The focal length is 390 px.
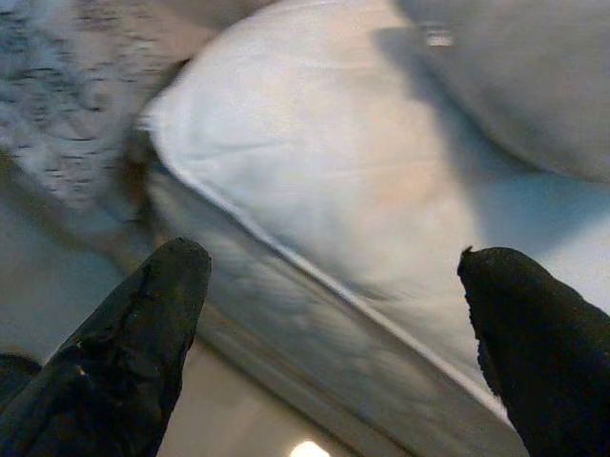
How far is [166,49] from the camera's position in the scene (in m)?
0.335

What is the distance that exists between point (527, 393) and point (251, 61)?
0.351m

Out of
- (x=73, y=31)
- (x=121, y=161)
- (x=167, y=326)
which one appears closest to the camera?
(x=167, y=326)

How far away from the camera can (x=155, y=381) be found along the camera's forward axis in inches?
2.53

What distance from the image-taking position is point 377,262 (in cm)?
30.1

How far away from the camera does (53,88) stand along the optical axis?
26.9 centimetres

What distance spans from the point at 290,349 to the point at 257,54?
0.336 m

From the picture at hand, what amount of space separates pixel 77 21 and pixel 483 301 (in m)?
0.305

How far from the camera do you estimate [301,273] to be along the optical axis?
35.0 centimetres

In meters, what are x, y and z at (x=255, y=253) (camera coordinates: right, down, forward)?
(-0.047, 0.028, 0.371)

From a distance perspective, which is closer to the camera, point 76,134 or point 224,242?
point 76,134

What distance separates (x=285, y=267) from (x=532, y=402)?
0.293 m

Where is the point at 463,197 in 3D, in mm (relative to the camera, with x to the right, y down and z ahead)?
(123, -21, 298)

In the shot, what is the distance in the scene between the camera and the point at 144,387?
0.062 meters

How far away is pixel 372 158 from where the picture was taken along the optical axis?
0.312 metres

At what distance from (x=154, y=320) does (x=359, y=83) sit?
1.053 ft

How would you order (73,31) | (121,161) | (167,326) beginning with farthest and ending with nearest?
(121,161)
(73,31)
(167,326)

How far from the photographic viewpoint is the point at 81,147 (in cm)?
29.5

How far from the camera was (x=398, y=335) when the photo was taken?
1.025 ft

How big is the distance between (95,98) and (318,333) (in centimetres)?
29.0

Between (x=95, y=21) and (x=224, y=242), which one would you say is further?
(x=224, y=242)

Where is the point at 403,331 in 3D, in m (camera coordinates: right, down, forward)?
(0.079, 0.086, 0.309)

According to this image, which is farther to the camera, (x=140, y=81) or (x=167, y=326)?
(x=140, y=81)
